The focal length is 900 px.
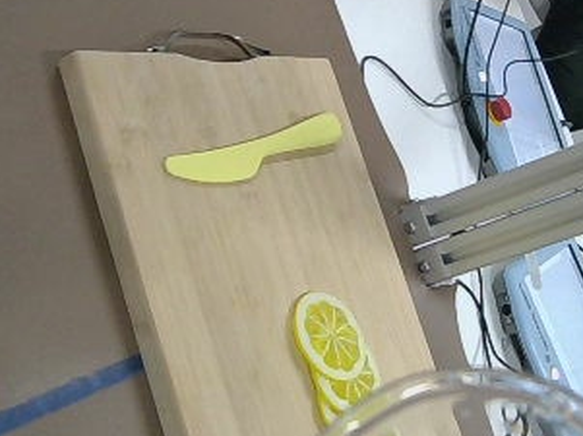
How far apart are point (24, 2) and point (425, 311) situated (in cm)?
36.1

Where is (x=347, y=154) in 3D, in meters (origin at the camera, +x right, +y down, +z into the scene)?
(0.041, -0.047, 0.660)

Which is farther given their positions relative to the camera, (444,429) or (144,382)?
(144,382)

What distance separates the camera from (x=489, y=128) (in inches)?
41.60

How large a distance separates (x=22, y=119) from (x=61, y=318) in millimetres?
106

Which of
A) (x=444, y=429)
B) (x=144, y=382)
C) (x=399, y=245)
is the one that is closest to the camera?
(x=444, y=429)

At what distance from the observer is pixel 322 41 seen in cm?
71.3

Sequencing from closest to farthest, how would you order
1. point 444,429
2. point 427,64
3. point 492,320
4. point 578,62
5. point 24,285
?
1. point 444,429
2. point 24,285
3. point 492,320
4. point 427,64
5. point 578,62

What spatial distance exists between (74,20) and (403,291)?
297mm

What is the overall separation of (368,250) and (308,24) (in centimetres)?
19.4

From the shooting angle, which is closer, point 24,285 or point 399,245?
point 24,285

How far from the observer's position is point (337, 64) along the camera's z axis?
715 millimetres

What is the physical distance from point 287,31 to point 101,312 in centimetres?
29.1

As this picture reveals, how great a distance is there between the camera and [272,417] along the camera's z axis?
52.5 centimetres

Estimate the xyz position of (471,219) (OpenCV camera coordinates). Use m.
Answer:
(0.135, 0.002, 0.668)

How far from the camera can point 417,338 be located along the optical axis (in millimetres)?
653

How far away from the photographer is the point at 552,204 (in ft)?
2.059

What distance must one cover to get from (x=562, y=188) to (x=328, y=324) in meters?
0.195

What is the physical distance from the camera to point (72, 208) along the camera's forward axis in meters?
0.489

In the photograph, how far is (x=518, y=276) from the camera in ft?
3.278

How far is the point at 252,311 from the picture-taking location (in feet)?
1.768

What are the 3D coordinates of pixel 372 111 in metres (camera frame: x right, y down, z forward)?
(0.066, -0.087, 0.728)

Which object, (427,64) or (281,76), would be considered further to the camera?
(427,64)
